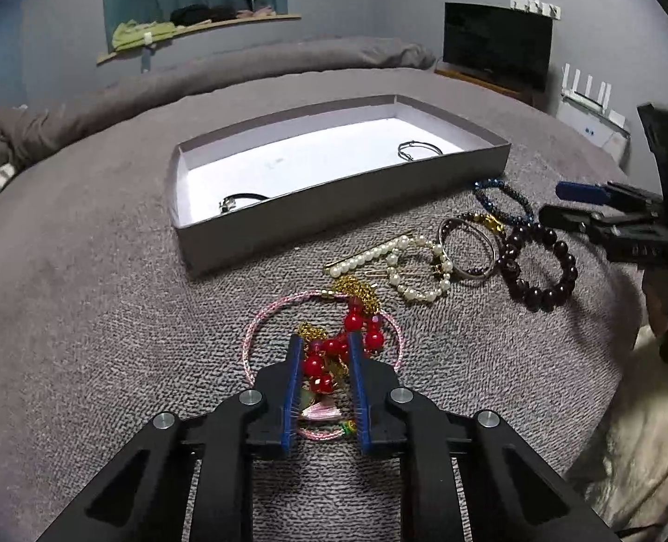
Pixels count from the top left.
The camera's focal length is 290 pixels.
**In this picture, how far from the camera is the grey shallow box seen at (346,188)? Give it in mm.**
166 mm.

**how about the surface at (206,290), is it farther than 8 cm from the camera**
Yes.

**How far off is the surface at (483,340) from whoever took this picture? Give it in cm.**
14.6 cm.

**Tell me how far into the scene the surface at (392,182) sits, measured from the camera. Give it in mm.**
181 mm.

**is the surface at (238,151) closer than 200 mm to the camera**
No.

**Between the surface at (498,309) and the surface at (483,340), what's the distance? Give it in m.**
0.028 m.

